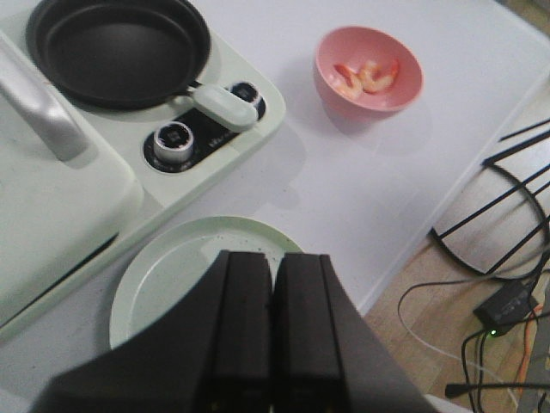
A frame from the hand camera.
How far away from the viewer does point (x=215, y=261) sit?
Roughly 10.8 cm from the viewpoint.
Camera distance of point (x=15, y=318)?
29.2 cm.
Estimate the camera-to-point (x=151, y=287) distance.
Point (x=151, y=287) sits about 37.2 cm away.
